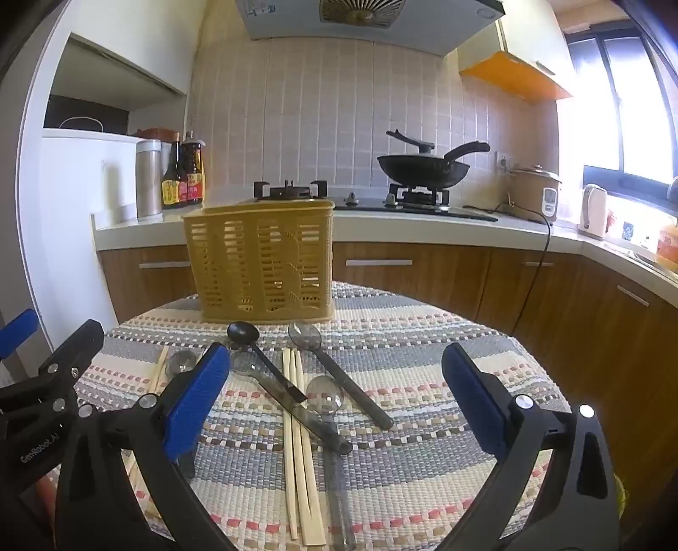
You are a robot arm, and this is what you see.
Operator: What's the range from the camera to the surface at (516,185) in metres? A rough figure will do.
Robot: 0.92 m
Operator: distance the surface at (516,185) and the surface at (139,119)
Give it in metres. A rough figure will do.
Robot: 1.74 m
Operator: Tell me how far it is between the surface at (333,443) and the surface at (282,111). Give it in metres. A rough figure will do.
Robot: 1.09 m
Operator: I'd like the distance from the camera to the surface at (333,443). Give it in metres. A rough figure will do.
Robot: 0.17 m
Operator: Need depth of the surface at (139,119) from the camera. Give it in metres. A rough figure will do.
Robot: 0.76 m
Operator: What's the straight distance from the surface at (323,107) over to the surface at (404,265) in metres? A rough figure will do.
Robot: 0.78 m
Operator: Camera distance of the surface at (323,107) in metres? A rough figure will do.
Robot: 0.90 m
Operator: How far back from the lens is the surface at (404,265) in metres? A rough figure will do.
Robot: 0.55 m
